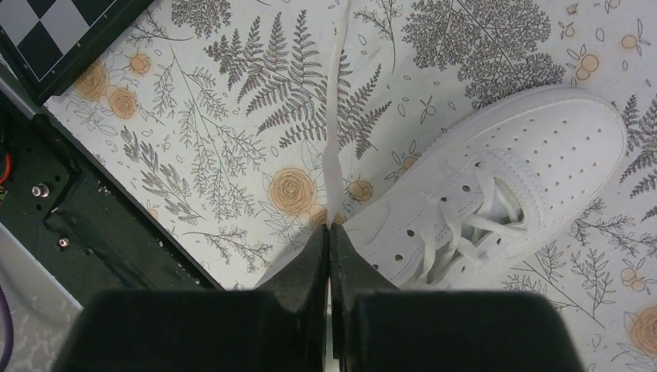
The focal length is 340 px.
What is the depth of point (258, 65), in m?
0.268
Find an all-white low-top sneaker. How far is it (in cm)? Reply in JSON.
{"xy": [507, 177], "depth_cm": 17.7}
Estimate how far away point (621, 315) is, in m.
0.240
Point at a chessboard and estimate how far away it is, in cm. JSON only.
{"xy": [58, 32], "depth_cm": 27.9}
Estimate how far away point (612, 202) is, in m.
0.230
